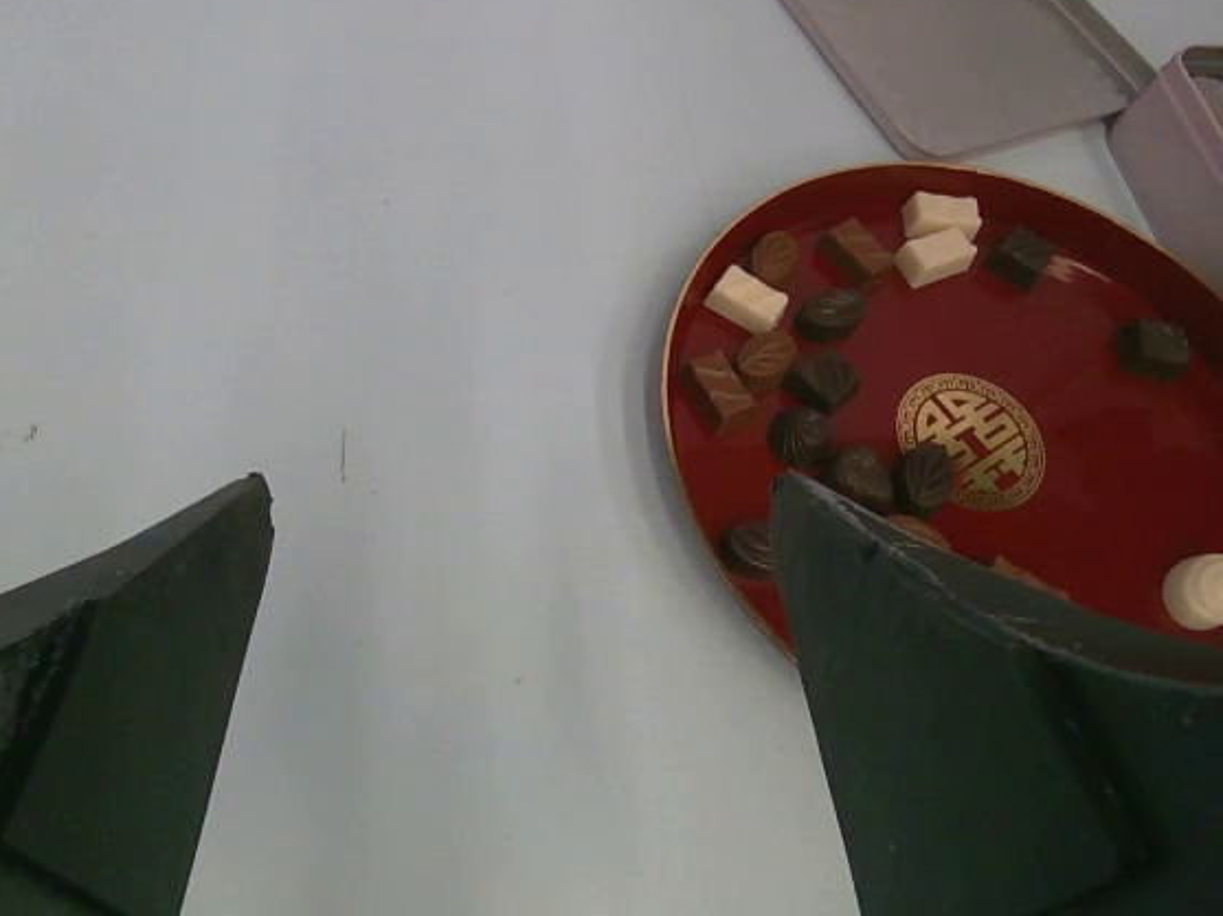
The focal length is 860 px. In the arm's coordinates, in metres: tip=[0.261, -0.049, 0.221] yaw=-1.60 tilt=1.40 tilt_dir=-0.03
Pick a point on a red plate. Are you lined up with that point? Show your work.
Red plate: at (1103, 499)
Spot straight below the gripper: (500, 709)
Offset right in the image ≈ 0.274 m
Offset up in the image ≈ 0.091 m
Image right, in the arm's axes = (cos(yaw), sin(yaw)) = (cos(-1.60), sin(-1.60)) = (-0.029, -1.000)
Image up, in the arm's axes = (-sin(yaw), cos(yaw)) = (1.000, -0.029)
Move = offset right · image right + offset up · image up = 0.274 · (-0.029, -1.000) + 0.091 · (1.000, -0.029) = (0.083, -0.277) m
New position = tip + move = (0.261, -0.049) + (0.083, -0.277) = (0.344, -0.326) m
Length of the move = √(0.083² + (-0.277)²) = 0.289 m
Lined up (within 0.02 m)? 0.289 ≥ 0.02, so no
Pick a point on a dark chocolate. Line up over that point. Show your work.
Dark chocolate: at (820, 378)
Spot straight below the gripper: (500, 709)
Offset right in the image ≈ 0.146 m
Offset up in the image ≈ 0.143 m
Image right, in the arm's axes = (cos(yaw), sin(yaw)) = (cos(-1.60), sin(-1.60)) = (-0.029, -1.000)
Image up, in the arm's axes = (-sin(yaw), cos(yaw)) = (1.000, -0.029)
Move = offset right · image right + offset up · image up = 0.146 · (-0.029, -1.000) + 0.143 · (1.000, -0.029) = (0.139, -0.150) m
New position = tip + move = (0.261, -0.049) + (0.139, -0.150) = (0.400, -0.199) m
Length of the move = √(0.139² + (-0.150)²) = 0.205 m
Lined up to begin with (within 0.02 m)? 0.205 ≥ 0.02, so no
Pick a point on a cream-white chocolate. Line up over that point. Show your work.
Cream-white chocolate: at (743, 299)
Spot straight below the gripper: (500, 709)
Offset right in the image ≈ 0.115 m
Offset up in the image ≈ 0.186 m
Image right, in the arm's axes = (cos(yaw), sin(yaw)) = (cos(-1.60), sin(-1.60)) = (-0.029, -1.000)
Image up, in the arm's axes = (-sin(yaw), cos(yaw)) = (1.000, -0.029)
Move = offset right · image right + offset up · image up = 0.115 · (-0.029, -1.000) + 0.186 · (1.000, -0.029) = (0.183, -0.120) m
New position = tip + move = (0.261, -0.049) + (0.183, -0.120) = (0.444, -0.169) m
Length of the move = √(0.183² + (-0.120)²) = 0.219 m
Lined up to begin with (within 0.02 m)? 0.219 ≥ 0.02, so no
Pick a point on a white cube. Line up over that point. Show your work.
White cube: at (927, 214)
Spot straight below the gripper: (500, 709)
Offset right in the image ≈ 0.219 m
Offset up in the image ≈ 0.242 m
Image right, in the arm's axes = (cos(yaw), sin(yaw)) = (cos(-1.60), sin(-1.60)) = (-0.029, -1.000)
Image up, in the arm's axes = (-sin(yaw), cos(yaw)) = (1.000, -0.029)
Move = offset right · image right + offset up · image up = 0.219 · (-0.029, -1.000) + 0.242 · (1.000, -0.029) = (0.236, -0.226) m
New position = tip + move = (0.261, -0.049) + (0.236, -0.226) = (0.497, -0.275) m
Length of the move = √(0.236² + (-0.226)²) = 0.327 m
Lined up to begin with (within 0.02 m)? 0.327 ≥ 0.02, so no
